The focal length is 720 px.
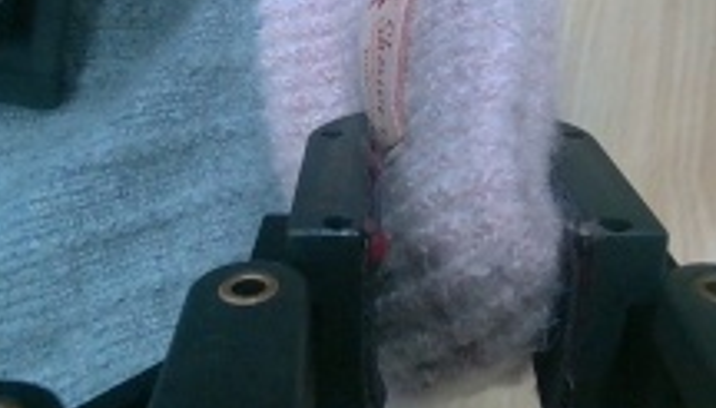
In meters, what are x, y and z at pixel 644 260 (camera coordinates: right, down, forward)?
(0.030, 0.006, 0.076)

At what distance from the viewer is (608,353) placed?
80 millimetres

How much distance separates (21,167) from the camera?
5.10 inches

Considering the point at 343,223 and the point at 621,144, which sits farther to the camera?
the point at 621,144

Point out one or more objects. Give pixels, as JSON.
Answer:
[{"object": "fuzzy pink cuff", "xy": [455, 87]}]

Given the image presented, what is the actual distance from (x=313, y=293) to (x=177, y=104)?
6.8 centimetres

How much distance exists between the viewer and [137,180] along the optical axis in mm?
128

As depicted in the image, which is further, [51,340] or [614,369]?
[51,340]

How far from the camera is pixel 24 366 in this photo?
0.125 meters

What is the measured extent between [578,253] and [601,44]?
0.665 feet

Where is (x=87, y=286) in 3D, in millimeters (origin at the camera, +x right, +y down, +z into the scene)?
(-45, 14, 124)

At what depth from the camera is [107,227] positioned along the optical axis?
0.412 ft

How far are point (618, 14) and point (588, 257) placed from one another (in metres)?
0.211

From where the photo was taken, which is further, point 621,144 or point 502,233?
point 621,144

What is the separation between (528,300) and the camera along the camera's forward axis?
0.085 meters

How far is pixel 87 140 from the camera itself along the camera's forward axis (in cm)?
13.0

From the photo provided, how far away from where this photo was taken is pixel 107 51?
0.139 meters
